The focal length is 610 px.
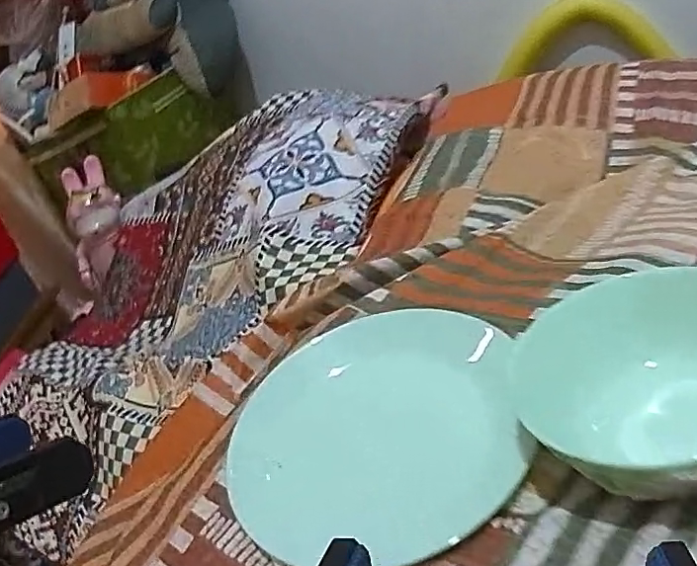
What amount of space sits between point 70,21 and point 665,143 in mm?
1630

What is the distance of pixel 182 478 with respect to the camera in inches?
14.77

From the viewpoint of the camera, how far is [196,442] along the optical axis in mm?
474

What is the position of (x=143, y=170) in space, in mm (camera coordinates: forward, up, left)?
(1440, 289, 511)

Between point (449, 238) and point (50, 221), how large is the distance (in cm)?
140.2

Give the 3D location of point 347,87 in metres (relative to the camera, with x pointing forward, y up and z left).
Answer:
(1.592, 0.525, 0.024)

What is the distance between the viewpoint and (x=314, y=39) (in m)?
1.537

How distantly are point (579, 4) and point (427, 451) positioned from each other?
48.98 inches

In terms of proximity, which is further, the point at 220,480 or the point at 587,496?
the point at 220,480

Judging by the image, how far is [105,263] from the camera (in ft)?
3.169

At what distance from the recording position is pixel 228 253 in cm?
72.4

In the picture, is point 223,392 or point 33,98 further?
point 33,98

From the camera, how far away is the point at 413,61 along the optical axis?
4.861 ft

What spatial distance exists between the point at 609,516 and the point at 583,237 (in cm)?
27.7

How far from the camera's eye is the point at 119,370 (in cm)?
65.2

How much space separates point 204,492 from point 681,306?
0.298 m

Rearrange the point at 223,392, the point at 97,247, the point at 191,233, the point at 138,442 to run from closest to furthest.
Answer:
the point at 223,392 → the point at 138,442 → the point at 191,233 → the point at 97,247

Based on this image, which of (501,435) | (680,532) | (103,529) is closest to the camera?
(680,532)

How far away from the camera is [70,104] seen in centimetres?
131.5

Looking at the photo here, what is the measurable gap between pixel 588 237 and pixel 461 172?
0.686 ft

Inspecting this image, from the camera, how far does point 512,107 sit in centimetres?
69.7

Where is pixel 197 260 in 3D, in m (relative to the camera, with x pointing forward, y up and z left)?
(0.775, 0.034, 0.196)

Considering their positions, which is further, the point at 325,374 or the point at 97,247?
the point at 97,247
